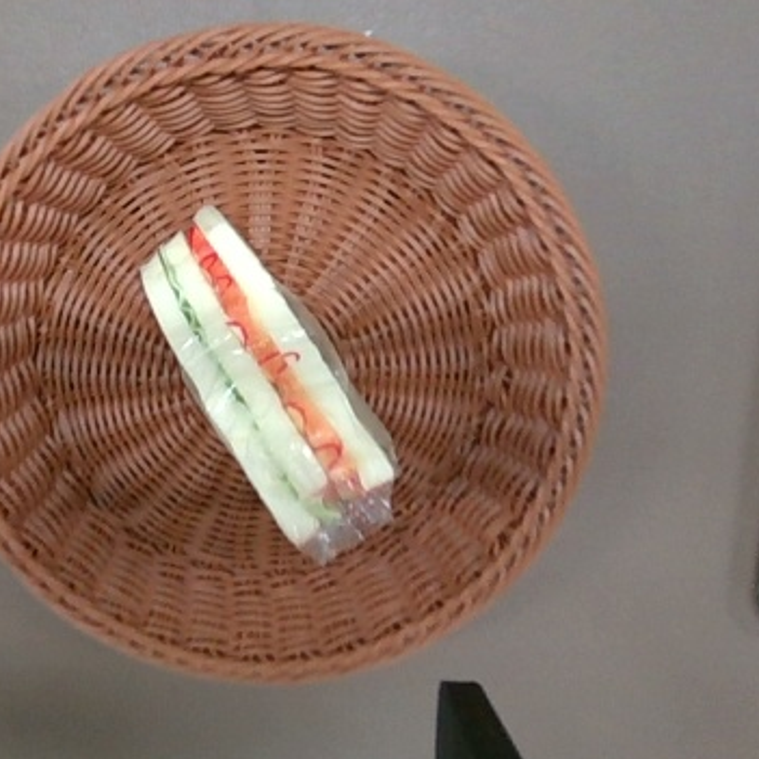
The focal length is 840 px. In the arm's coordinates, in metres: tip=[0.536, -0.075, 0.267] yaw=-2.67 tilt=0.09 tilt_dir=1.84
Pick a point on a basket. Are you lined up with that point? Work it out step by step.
Basket: at (379, 187)
Where the gripper would land: (231, 455)
Gap right in the image ≈ 0.065 m
Gap up in the image ≈ 0.098 m
Image right, in the arm's axes = (cos(yaw), sin(yaw)) = (cos(-2.67), sin(-2.67)) = (-0.891, -0.454)
Image up, in the arm's axes = (-sin(yaw), cos(yaw)) = (0.454, -0.891)
Move = gap right * image right + gap up * image up = 0.065 * (-0.891, -0.454) + 0.098 * (0.454, -0.891) = (-0.013, -0.117) m
Target = tip + move = (0.536, -0.075) + (-0.013, -0.117) = (0.523, -0.192) m
Length of the move = sqrt((-0.013)^2 + (-0.117)^2) = 0.118 m
Lined up (within 0.02 m)? 0.118 >= 0.02, so no
